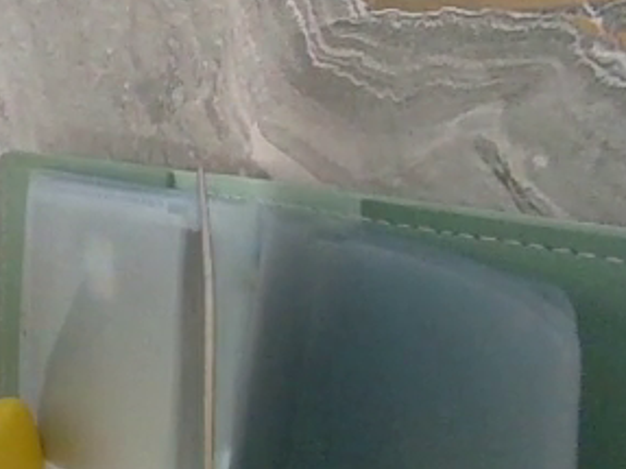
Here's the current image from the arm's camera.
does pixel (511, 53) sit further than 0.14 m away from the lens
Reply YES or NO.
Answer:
NO
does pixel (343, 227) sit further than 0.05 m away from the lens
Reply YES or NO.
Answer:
YES
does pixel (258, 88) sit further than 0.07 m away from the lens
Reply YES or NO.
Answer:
YES
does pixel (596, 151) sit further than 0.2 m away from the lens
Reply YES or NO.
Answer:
NO
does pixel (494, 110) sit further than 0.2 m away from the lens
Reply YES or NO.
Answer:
NO
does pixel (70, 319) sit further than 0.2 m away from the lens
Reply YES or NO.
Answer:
NO
